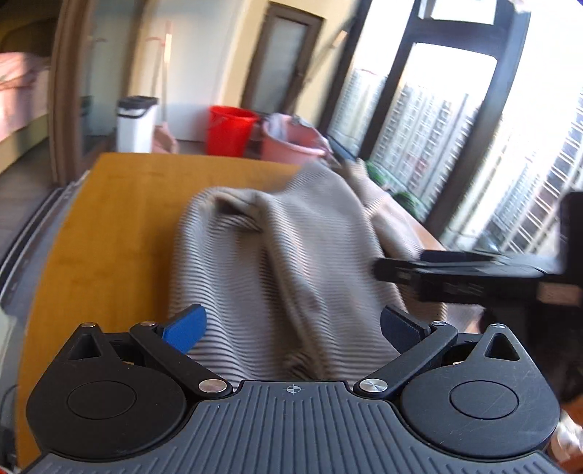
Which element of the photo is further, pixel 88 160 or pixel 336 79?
pixel 336 79

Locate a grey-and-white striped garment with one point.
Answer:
(284, 248)

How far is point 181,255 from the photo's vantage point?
0.200 metres

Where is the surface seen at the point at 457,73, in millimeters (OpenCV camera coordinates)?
(742, -749, 875)

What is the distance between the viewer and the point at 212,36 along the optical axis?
1379 millimetres

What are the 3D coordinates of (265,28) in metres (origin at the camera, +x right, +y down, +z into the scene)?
(-0.185, -1.472, 1.459)

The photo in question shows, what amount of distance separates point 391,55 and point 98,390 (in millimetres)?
1838

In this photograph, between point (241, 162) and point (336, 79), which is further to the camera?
point (336, 79)

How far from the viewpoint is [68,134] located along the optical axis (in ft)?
2.618

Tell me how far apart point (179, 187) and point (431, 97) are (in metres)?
1.260

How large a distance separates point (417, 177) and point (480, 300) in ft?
3.926

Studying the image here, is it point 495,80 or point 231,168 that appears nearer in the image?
point 231,168

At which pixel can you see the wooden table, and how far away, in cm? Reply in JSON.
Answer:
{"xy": [120, 204], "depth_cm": 26.4}

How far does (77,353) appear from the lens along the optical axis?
6.4 cm

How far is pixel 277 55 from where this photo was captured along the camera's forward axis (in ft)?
5.332

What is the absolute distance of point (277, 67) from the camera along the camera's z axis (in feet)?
5.542

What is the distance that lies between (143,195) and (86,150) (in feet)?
4.290

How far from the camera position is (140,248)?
222 millimetres

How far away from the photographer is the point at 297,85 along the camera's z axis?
5.824 ft
